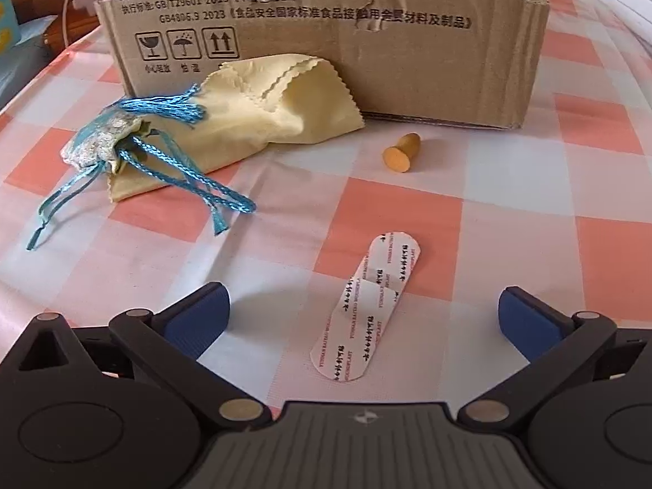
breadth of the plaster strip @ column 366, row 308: 2 centimeters
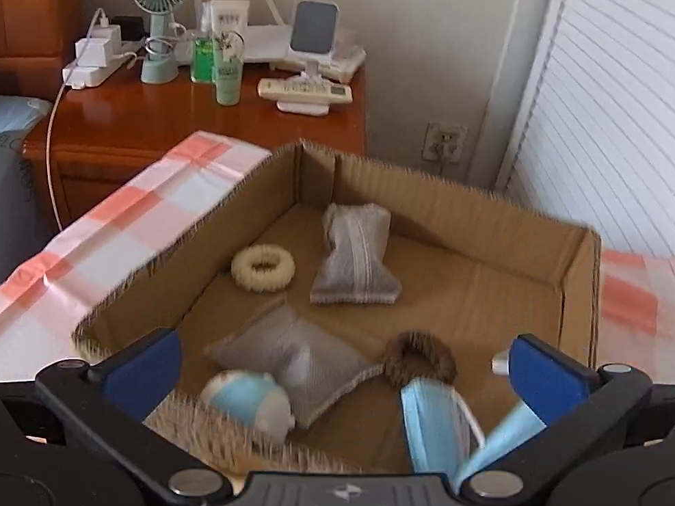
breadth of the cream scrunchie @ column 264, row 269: 5 centimeters
